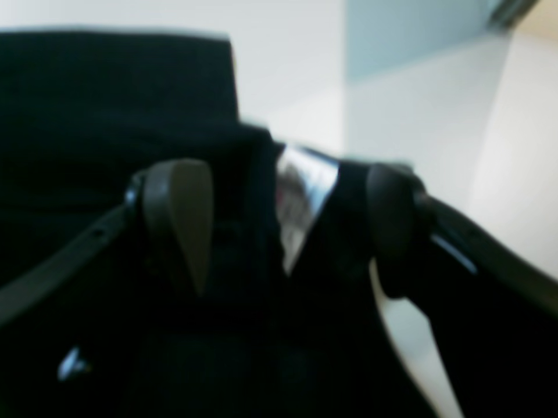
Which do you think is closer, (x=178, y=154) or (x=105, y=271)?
(x=105, y=271)

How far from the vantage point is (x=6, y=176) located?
0.169m

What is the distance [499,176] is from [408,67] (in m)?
0.107

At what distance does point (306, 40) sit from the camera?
240 mm

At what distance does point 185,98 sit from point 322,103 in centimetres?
9.3

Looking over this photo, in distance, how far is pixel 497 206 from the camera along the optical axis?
218 millimetres

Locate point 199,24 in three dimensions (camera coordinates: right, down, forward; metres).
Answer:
(-0.058, -0.134, 0.233)

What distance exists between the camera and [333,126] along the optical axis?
22.1cm

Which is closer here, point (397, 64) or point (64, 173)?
point (64, 173)

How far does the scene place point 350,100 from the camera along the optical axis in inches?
9.01

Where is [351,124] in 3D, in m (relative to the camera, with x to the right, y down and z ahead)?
(0.051, -0.060, 0.223)

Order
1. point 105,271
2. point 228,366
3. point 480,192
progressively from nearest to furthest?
point 105,271 < point 228,366 < point 480,192

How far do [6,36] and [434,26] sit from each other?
30.7cm

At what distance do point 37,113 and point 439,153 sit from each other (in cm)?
25.2

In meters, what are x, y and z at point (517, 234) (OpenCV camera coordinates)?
(0.165, 0.017, 0.214)

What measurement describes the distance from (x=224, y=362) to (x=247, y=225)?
6.9 centimetres

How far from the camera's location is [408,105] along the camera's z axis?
23.4 centimetres

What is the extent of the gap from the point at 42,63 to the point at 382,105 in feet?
0.711

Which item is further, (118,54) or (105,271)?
(118,54)

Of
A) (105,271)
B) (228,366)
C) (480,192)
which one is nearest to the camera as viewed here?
(105,271)

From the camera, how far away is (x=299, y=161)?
0.576ft

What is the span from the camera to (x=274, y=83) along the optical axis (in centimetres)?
22.5

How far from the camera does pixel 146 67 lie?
7.82 inches
